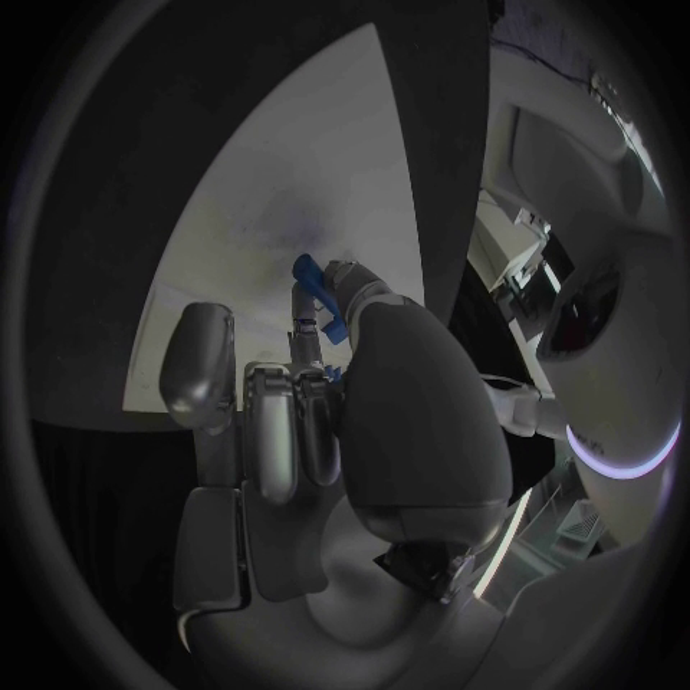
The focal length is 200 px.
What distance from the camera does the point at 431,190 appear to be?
155 millimetres

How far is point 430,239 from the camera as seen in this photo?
0.701 ft

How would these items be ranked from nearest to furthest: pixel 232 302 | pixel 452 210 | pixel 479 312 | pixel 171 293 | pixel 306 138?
pixel 306 138 < pixel 171 293 < pixel 232 302 < pixel 452 210 < pixel 479 312

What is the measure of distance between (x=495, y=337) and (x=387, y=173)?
60.10 inches

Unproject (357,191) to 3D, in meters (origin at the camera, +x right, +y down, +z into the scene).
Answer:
(0.012, -0.091, 0.128)

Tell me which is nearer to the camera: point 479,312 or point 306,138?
point 306,138

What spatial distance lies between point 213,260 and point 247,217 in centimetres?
3.6

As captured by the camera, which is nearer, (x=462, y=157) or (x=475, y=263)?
(x=462, y=157)

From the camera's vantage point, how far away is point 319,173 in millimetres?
105

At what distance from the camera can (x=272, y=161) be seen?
8.7 centimetres

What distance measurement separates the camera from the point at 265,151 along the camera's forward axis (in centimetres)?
8.1

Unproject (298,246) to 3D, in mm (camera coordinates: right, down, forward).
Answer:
(-34, -61, 143)

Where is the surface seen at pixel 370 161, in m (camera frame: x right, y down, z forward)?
(0.020, -0.102, 0.111)

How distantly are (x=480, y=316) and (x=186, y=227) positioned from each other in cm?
162.4

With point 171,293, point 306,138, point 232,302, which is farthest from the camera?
point 232,302

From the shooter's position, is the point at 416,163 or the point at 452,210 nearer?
the point at 416,163

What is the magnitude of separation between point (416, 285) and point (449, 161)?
166mm

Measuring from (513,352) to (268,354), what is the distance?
1618 millimetres

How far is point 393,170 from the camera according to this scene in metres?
0.124

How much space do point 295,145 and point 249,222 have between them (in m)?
0.048

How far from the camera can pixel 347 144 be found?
0.317 ft

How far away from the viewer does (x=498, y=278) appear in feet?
3.968

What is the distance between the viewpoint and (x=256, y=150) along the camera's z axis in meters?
0.078
